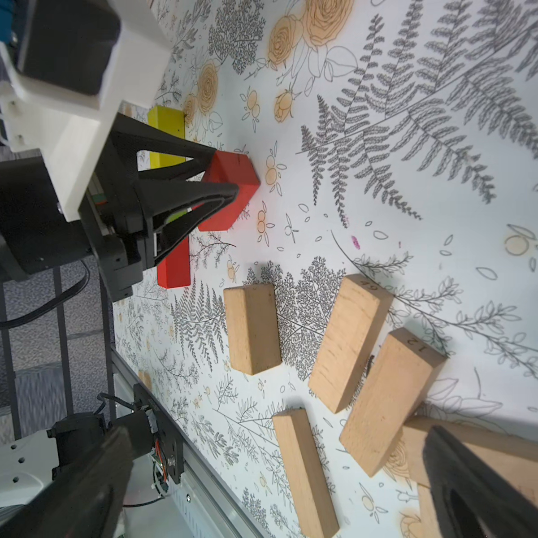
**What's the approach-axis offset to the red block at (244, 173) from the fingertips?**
17.5 centimetres

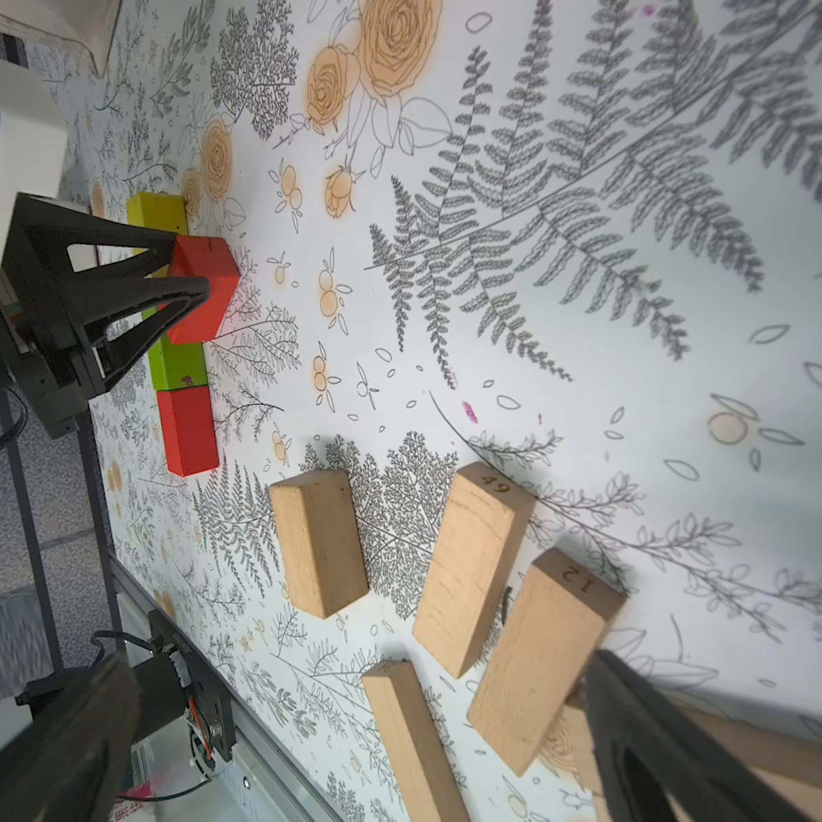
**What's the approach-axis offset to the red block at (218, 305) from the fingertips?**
22.1 centimetres

